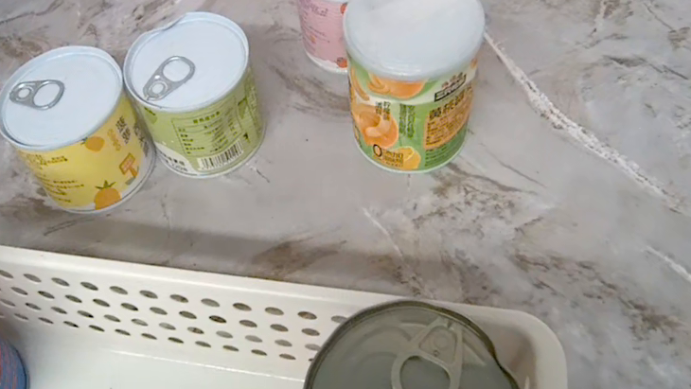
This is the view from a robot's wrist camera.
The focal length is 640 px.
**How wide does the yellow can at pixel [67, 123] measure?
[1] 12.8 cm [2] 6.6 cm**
2

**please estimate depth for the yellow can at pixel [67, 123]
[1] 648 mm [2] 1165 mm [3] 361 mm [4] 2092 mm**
3

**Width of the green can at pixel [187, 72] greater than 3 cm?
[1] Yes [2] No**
1

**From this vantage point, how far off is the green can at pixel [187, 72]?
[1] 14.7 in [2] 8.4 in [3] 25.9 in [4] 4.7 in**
1

